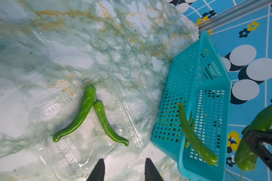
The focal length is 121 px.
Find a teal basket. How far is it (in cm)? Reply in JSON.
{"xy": [187, 73], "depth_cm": 31.0}
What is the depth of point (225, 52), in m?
0.52
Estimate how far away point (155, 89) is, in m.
0.35
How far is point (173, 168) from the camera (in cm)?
37.9
